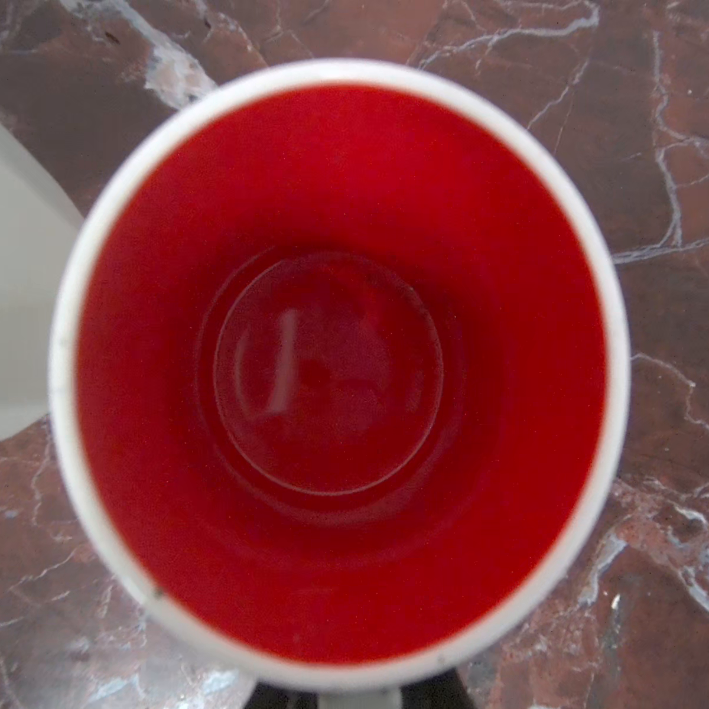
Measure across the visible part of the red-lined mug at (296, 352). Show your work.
Physical size ≈ 8.6 cm
Edges: (74, 249), (605, 496)
Size in pixels = √((605 − 74)² + (496 − 249)²) = 586 px
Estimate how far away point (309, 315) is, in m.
0.14
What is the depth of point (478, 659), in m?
0.15
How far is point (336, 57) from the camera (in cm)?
16.1
